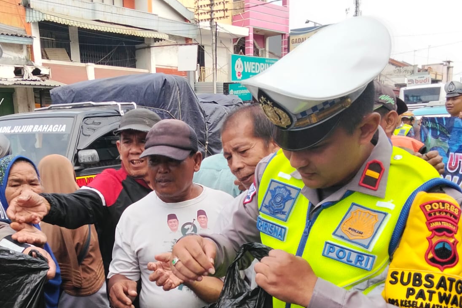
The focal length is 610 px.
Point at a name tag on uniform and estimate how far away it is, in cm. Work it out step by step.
Pixel: (349, 256)
Endpoints: (323, 247), (374, 264)
Size in pixels = sqrt((374 - 323)^2 + (264 - 247)^2) = 54 px
Real size: about 11.0 cm
Distance from the camera = focal length * real size / size in pixels = 610 * 11.0 / 54 = 124.3 cm
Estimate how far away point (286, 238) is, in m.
1.366
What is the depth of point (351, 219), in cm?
125.6
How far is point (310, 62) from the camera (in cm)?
114.4
